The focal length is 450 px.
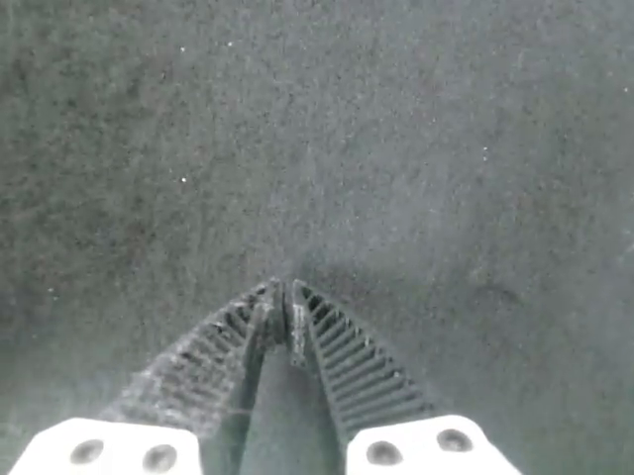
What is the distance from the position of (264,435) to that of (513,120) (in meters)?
0.130

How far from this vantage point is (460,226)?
149 mm

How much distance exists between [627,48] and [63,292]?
0.206 metres

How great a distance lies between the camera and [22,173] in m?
0.136

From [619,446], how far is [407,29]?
0.158 meters

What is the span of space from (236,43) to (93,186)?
6.3 cm

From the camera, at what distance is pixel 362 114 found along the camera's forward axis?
0.147m

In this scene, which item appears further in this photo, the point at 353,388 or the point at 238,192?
the point at 238,192

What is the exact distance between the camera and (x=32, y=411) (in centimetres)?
13.2

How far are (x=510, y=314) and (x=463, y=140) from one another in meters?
0.060

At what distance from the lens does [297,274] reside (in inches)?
5.62

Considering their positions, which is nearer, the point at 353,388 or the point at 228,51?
the point at 353,388

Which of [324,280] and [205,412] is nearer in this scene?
[205,412]

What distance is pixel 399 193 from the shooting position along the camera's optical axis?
0.483 ft

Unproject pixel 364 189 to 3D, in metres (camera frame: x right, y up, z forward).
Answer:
(0.017, 0.014, 0.146)

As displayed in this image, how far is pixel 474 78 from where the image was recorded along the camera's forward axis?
152 mm

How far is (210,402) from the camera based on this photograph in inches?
3.30

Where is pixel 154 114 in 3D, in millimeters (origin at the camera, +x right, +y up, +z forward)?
(-49, 36, 141)

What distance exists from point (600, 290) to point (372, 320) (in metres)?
0.079

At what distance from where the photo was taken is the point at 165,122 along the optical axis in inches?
5.55

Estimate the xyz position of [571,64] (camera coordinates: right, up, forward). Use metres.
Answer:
(0.090, 0.058, 0.156)
